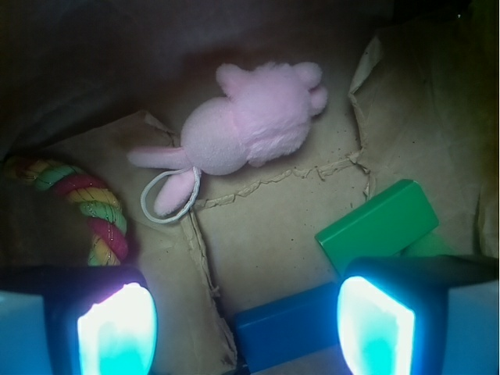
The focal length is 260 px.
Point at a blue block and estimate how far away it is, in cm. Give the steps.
Position in the image: (289, 328)
Endpoints: (282, 299), (301, 356)
Size in pixels = √((301 - 282)² + (356 - 299)²) = 60 px
True size ≈ 3.2 cm
Depth = focal length · true size / size in pixels = 260 · 3.2 / 60 = 13.9 cm
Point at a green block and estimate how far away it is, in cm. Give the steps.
Position in the image: (375, 226)
Endpoints: (330, 261), (427, 199)
Size in pixels = √((427 - 330)² + (261 - 199)²) = 115 px
True size ≈ 6.3 cm
Depth = focal length · true size / size in pixels = 260 · 6.3 / 115 = 14.2 cm
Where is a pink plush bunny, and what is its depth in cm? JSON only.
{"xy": [250, 124], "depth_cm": 11.6}
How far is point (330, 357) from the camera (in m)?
0.141
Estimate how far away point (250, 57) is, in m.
0.143
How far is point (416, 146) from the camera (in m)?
0.147
